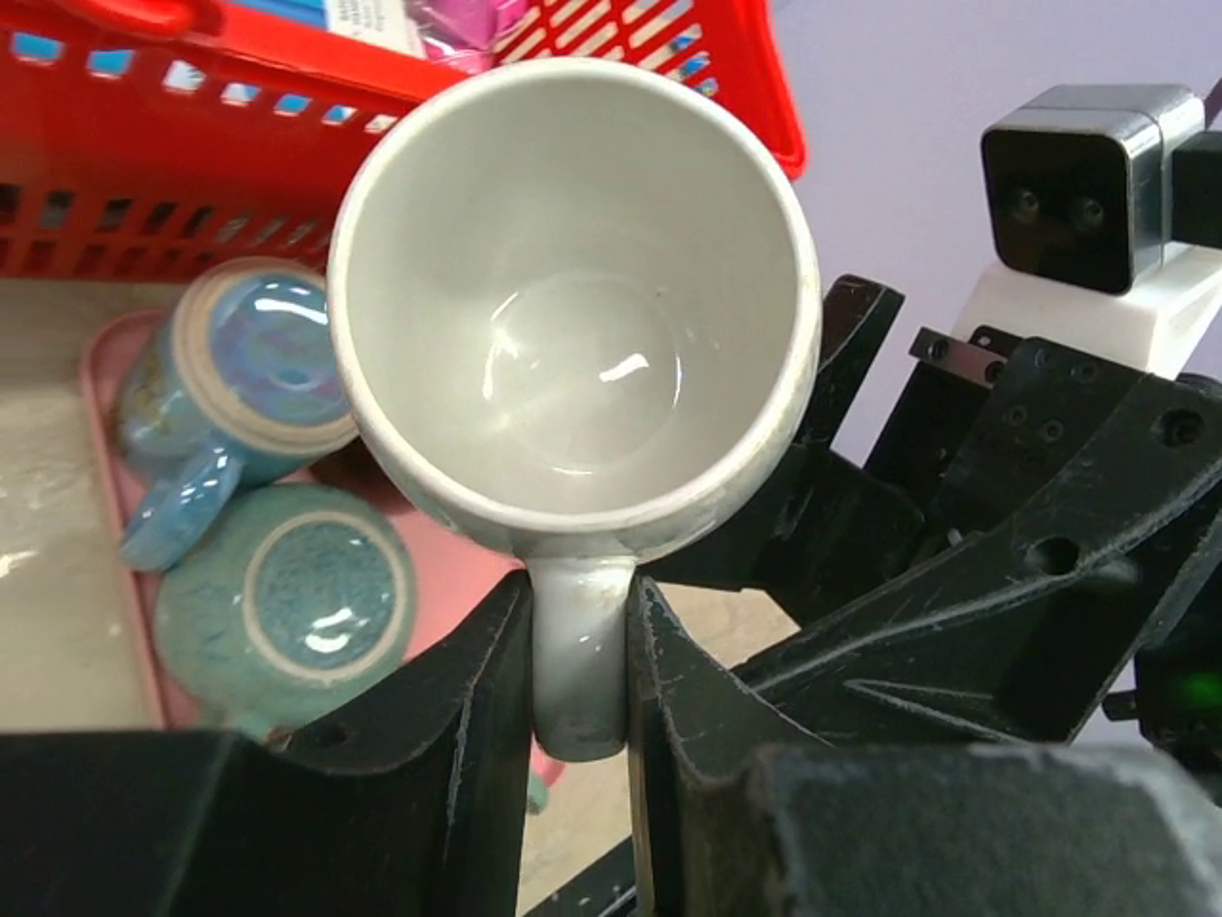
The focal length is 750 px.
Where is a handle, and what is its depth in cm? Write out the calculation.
Pixel: (579, 621)
Endpoints: (581, 561), (586, 759)
Span in the image = √((586 − 581)² + (759 − 561)²) = 198 px
Physical span ≈ 3.5 cm
Distance = focal length × physical span ÷ span in the image = 750 × 3.5 ÷ 198 = 13.3 cm
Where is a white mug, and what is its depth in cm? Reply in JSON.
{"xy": [575, 272], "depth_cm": 16.0}
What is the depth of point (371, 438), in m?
0.121
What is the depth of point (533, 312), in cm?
16.1
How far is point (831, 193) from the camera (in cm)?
80.6
